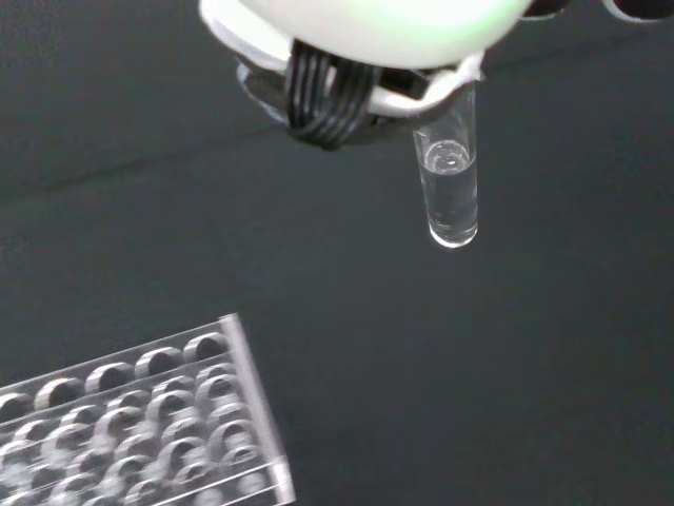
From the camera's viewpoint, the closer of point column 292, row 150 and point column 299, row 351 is point column 299, row 351.
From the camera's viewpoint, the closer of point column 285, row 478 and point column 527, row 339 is point column 285, row 478.
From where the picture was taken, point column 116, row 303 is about 42 cm away.
